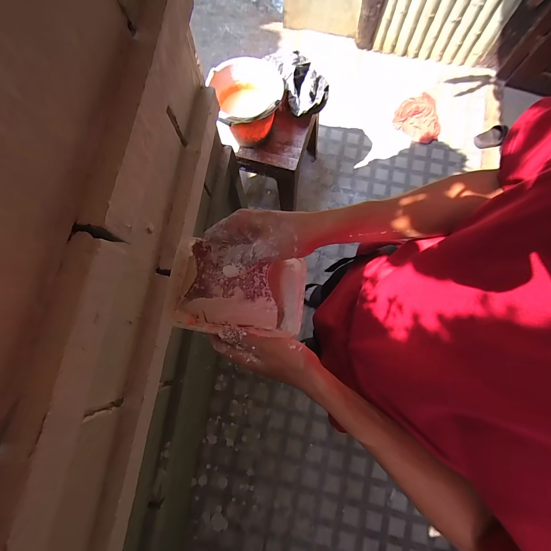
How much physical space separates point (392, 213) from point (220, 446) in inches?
52.87

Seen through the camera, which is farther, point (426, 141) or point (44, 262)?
point (426, 141)

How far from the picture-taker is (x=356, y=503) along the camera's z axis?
4.059 feet

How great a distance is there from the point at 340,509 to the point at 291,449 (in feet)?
1.01

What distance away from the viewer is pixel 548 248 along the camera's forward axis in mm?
187

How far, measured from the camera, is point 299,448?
130.6cm

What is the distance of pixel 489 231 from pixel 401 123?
1758mm

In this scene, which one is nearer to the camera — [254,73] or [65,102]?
[65,102]

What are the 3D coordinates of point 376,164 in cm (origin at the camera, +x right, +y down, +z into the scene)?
(58.2, -63.6, 165.4)

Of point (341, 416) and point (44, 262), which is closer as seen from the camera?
point (341, 416)

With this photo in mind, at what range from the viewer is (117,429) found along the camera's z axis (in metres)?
0.58

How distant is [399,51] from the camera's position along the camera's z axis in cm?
169.9

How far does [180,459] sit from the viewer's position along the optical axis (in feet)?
4.16

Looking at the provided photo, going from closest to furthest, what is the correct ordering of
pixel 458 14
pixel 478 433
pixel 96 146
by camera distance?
pixel 478 433, pixel 96 146, pixel 458 14

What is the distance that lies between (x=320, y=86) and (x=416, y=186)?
0.82 metres

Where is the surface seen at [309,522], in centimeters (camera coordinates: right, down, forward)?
(14.4, 105.4, 122.5)

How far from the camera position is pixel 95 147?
1.252 ft

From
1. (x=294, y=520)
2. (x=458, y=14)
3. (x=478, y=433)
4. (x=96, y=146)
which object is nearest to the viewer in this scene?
(x=478, y=433)

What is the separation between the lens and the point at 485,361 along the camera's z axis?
0.21 metres

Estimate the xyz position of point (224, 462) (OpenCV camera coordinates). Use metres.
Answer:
(-0.231, 0.840, 1.291)

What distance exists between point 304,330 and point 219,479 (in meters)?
0.77

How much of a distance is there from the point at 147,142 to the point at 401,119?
1.67 meters

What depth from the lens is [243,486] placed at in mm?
1274
